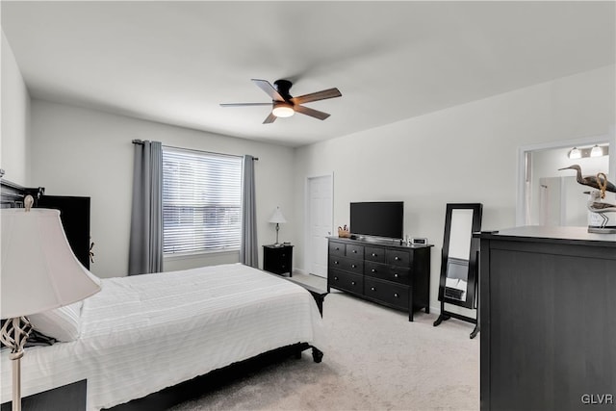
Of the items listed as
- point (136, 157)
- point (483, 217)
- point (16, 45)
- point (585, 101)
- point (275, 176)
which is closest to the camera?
point (16, 45)

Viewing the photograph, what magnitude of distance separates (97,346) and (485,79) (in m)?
3.89

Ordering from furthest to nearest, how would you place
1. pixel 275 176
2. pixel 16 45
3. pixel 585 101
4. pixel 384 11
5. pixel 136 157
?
pixel 275 176 > pixel 136 157 > pixel 585 101 > pixel 16 45 > pixel 384 11

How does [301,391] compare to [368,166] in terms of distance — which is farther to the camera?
[368,166]

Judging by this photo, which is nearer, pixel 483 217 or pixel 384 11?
pixel 384 11

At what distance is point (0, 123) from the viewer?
7.14ft

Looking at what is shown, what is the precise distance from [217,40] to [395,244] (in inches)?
127

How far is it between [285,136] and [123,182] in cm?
268

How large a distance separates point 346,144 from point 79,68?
12.4 ft

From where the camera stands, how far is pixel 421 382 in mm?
2328

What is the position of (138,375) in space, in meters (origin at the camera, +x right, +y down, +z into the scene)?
(-1.03, 1.03, 1.74)

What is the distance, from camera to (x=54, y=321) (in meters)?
1.56

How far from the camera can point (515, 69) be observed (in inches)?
107

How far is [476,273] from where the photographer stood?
11.2ft

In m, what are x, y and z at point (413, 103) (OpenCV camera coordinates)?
(1.33, -1.28, 3.62)

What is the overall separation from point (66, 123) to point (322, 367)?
4.31 metres

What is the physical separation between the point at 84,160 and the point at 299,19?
359cm

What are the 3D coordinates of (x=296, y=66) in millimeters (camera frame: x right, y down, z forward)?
(-103, -1291, 2676)

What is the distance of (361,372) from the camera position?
2.45 metres

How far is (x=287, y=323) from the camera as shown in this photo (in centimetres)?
243

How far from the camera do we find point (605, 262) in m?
0.86

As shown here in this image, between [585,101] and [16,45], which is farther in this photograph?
[585,101]

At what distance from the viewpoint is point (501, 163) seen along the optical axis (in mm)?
3320
